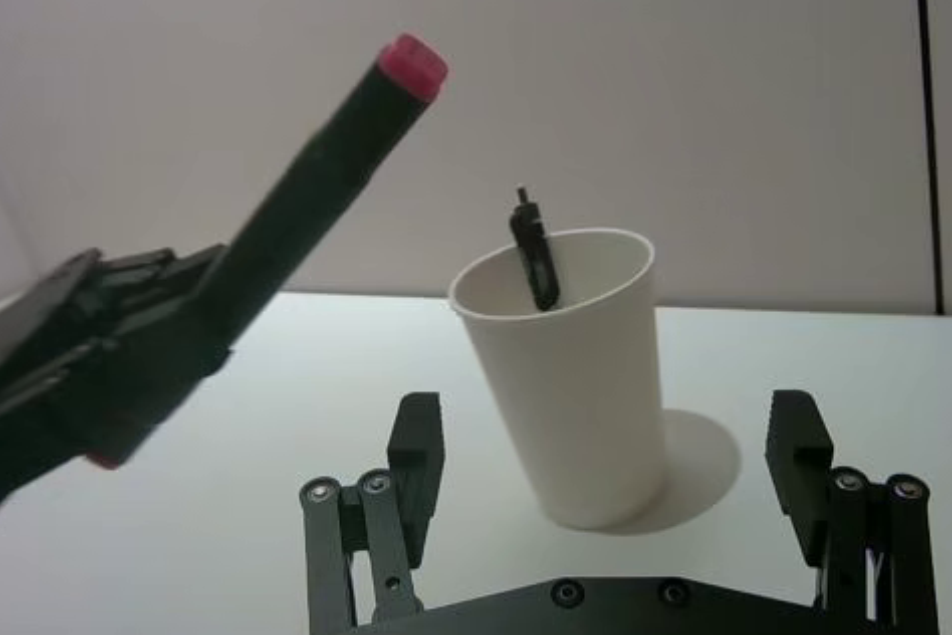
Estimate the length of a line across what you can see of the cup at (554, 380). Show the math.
Physical size ~ 7.1 cm
Opposite edges: (488, 384), (658, 374)
Size in the image = sqrt((658 - 488)**2 + (384 - 374)**2) = 170 px
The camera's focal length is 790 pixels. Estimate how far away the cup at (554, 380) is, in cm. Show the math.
Distance from the camera = focal length * physical size / size in the image = 790 * 7.1 / 170 = 33.0 cm
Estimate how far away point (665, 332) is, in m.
0.500
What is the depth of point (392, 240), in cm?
63.3
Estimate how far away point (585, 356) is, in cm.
30.4
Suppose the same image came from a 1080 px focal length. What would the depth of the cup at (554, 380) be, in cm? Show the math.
Distance from the camera = focal length * physical size / size in the image = 1080 * 7.1 / 170 = 45.1 cm
